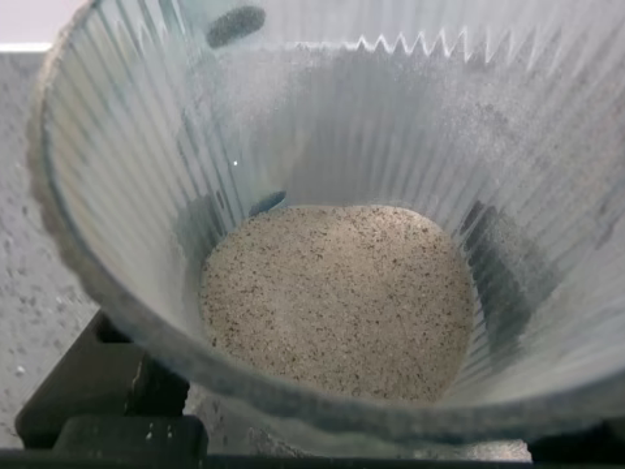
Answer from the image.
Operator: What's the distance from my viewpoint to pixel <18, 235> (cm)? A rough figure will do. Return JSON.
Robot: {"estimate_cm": 19}
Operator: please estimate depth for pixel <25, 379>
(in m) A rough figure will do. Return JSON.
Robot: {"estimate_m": 0.15}
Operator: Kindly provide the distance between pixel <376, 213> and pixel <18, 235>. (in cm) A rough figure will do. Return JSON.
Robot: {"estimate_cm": 16}
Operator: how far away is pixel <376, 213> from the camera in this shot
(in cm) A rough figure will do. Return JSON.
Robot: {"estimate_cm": 17}
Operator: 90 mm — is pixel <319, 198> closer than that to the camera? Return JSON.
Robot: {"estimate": false}
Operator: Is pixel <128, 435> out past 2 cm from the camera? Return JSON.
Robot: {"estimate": true}
